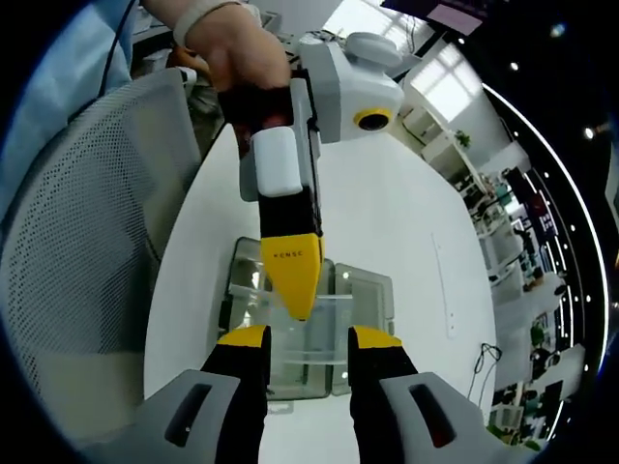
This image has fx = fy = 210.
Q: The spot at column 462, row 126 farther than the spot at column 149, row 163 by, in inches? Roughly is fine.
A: 129
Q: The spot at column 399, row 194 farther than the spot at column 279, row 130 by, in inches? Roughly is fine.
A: 16
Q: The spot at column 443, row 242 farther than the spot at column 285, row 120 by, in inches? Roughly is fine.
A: 17
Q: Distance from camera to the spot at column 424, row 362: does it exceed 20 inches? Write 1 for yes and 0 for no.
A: 0
